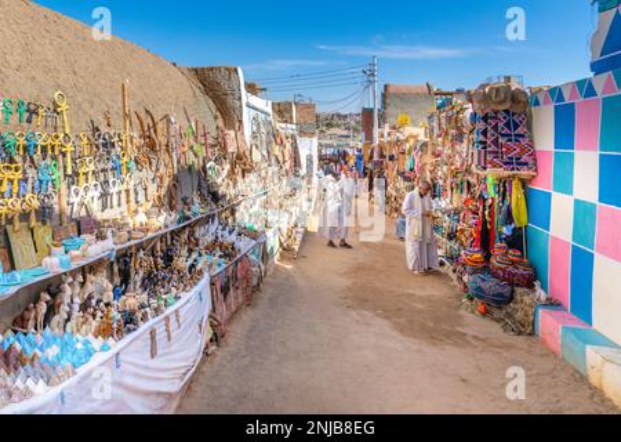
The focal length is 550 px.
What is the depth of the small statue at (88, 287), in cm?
393.6
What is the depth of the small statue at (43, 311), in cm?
340.2
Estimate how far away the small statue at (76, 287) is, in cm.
376.7
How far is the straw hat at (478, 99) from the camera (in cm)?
696.5
